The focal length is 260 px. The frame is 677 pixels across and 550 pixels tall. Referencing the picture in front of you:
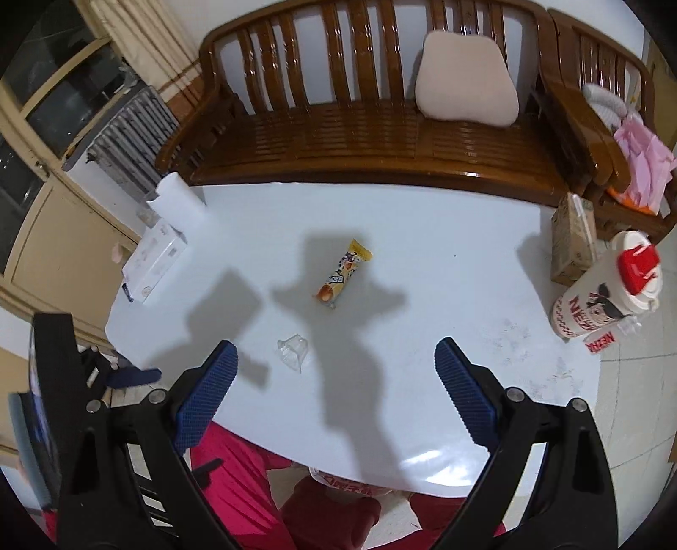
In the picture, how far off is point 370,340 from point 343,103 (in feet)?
3.67

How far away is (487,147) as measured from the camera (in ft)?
2.45

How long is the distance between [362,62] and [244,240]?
3.132ft

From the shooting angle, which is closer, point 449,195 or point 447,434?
point 447,434

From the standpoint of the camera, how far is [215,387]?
87 millimetres

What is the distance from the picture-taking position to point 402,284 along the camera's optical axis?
1.235 feet

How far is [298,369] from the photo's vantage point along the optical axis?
35.8cm

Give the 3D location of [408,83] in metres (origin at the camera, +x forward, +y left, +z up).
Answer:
(0.900, -0.309, 0.827)

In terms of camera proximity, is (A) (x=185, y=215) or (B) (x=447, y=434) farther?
(A) (x=185, y=215)

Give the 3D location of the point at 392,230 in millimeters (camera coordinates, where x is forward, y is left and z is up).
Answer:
(419, -89, 68)

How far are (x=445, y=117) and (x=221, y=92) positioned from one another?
113.8cm

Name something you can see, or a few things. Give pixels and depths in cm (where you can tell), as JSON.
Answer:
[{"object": "cushion", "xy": [466, 83], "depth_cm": 69.4}, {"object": "brown carton", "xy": [573, 241]}, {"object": "white table", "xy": [423, 262], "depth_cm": 38.3}, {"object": "wooden bench", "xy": [360, 140], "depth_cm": 88.7}, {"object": "white box", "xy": [155, 262], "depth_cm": 47.5}, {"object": "small clear plastic cup", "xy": [293, 352]}]

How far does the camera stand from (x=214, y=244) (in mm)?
503

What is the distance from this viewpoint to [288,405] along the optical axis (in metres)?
0.34

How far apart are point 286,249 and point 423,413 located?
342 millimetres

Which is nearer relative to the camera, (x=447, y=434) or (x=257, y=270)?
(x=447, y=434)

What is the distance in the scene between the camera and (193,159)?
1051 mm

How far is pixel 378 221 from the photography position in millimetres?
434
